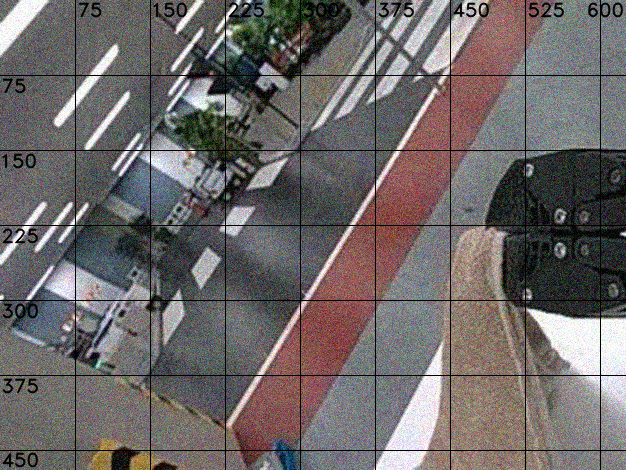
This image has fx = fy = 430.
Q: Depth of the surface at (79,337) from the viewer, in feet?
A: 32.0 ft
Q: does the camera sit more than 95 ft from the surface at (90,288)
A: no
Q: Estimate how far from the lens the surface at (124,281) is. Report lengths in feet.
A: 40.0 ft
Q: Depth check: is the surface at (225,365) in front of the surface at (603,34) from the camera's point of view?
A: no
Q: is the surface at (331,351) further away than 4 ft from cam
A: yes
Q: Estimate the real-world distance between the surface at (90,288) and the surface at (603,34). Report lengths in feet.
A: 40.6 ft
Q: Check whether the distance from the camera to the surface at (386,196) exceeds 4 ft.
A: yes
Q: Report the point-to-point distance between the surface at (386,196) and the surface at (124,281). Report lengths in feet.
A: 36.2 ft
